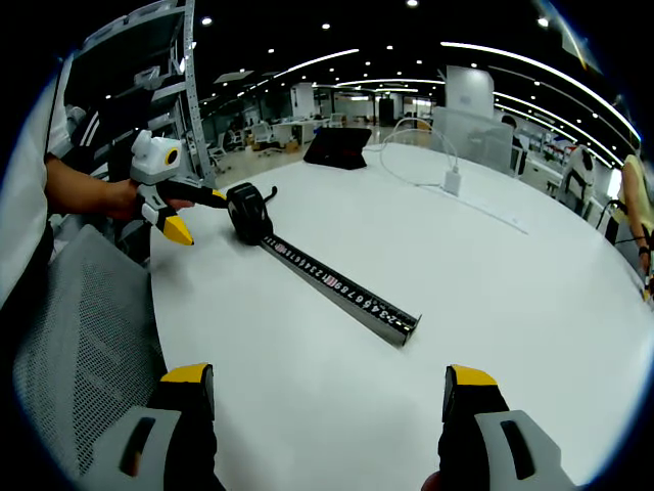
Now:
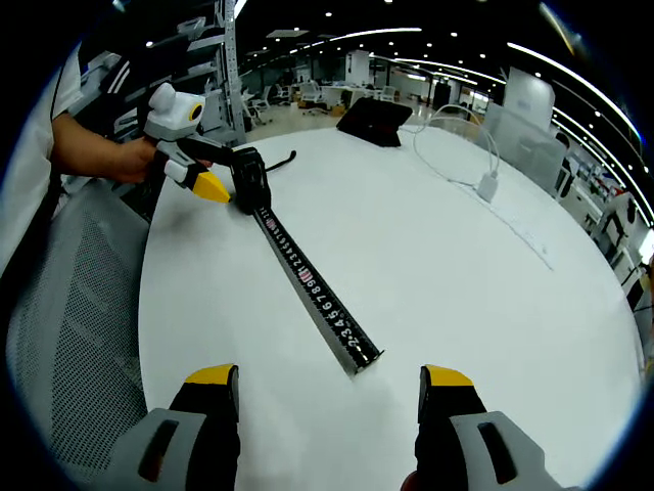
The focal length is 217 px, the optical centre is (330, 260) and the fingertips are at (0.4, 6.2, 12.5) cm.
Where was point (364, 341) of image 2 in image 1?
[401, 316]
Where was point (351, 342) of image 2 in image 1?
[390, 320]
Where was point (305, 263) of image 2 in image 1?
[326, 271]
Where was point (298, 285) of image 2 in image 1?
[327, 290]
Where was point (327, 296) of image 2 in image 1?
[357, 291]
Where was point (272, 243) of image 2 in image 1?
[287, 264]
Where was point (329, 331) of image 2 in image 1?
[367, 317]
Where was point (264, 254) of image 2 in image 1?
[281, 274]
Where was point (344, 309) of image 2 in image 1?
[376, 297]
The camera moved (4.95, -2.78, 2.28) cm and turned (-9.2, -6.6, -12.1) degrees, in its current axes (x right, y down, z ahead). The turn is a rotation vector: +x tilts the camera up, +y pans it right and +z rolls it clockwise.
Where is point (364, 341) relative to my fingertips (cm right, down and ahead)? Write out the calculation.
Same point in image 1: (401, 316)
Lens distortion: small
Corrected for the turn = (401, 316) rotated by (9.2, 6.6, 12.1) degrees = (417, 298)
Parallax in x = 417 - 364 = 53 px
Pixels from centre = 417 - 330 = 87 px
Depth = (focal length * move right - pixels from centre * move ahead) / parallax = (217 * 4.95 - 87 * 2.28) / 53 = (1074.15 - 198.36) / 53 = 875.79 / 53 = 16.5 cm
Right of the camera ~ 2.7 cm
Down from the camera ~ 6.6 cm
Offset = (right, down, depth) - fingertips = (2.7, 6.6, 16.5) - (0.4, 6.2, 12.5) = (2.3, 0.4, 4.0) cm
Would closing now pinch that exact spot? no
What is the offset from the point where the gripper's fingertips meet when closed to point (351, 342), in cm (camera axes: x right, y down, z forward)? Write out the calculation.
Same point in image 1: (390, 320)
Lens distortion: small
Corrected for the turn = (390, 320) rotated by (9.2, 6.6, 12.1) degrees = (405, 299)
Parallax in x = 405 - 351 = 54 px
Pixels from centre = 405 - 330 = 75 px
Depth = (focal length * move right - pixels from centre * move ahead) / parallax = (217 * 4.95 - 75 * 2.28) / 54 = (1074.15 - 171) / 54 = 903.15 / 54 = 16.7 cm
Right of the camera ~ 1.7 cm
Down from the camera ~ 6.6 cm
Offset = (right, down, depth) - fingertips = (1.7, 6.6, 16.7) - (0.4, 6.2, 12.5) = (1.3, 0.4, 4.2) cm
Would closing now pinch that exact spot? no
